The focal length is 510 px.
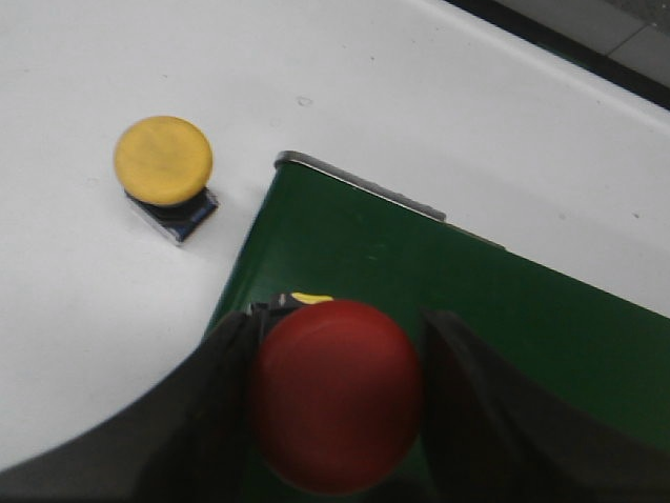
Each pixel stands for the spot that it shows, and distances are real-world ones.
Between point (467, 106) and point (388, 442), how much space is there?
10.81 inches

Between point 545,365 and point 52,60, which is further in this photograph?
point 52,60

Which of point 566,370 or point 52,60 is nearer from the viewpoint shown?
point 566,370

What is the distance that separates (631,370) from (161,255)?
0.768ft

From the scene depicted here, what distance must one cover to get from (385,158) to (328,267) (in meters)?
0.119

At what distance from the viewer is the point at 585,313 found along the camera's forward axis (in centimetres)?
24.0

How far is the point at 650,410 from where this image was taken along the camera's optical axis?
23.7 cm

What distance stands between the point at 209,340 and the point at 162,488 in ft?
0.134

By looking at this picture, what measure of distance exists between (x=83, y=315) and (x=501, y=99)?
282mm

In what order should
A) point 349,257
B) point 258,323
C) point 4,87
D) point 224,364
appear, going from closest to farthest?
1. point 224,364
2. point 258,323
3. point 349,257
4. point 4,87

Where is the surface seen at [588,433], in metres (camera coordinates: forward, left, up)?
(0.074, -0.035, -0.025)

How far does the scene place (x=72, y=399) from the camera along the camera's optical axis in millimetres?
248

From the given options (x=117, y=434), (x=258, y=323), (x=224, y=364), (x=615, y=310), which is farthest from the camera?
(x=615, y=310)

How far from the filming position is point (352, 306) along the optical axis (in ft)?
0.374

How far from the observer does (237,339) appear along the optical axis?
0.352 feet

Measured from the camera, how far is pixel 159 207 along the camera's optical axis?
237 mm

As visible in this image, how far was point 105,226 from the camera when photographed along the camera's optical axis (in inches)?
10.56

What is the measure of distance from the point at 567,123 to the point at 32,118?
32.8 cm

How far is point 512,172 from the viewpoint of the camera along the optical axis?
1.085ft

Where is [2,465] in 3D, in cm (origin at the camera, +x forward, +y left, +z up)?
(23.5, 14.8, -9.5)

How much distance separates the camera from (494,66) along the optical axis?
0.347 m

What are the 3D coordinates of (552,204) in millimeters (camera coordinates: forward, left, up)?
(332, -140, 30)

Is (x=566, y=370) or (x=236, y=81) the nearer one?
(x=566, y=370)
